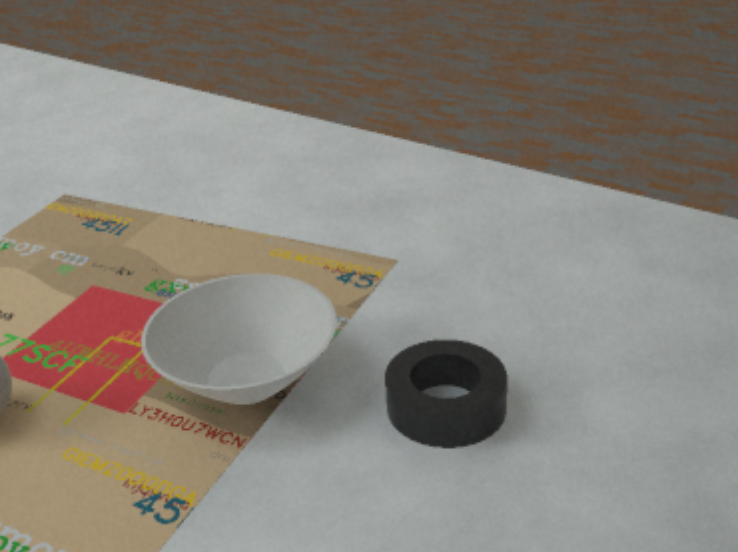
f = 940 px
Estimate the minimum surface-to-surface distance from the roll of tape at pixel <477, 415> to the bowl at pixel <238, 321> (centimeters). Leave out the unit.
3
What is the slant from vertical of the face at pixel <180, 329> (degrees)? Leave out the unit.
40
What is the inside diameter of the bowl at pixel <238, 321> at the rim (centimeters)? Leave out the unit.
9
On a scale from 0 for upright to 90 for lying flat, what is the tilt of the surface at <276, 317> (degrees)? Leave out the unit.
42
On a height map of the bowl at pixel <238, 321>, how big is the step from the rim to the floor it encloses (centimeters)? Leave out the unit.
3
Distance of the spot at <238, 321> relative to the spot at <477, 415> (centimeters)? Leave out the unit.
14
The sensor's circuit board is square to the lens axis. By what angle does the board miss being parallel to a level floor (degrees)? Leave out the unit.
57
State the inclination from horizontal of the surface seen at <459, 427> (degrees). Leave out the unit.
90
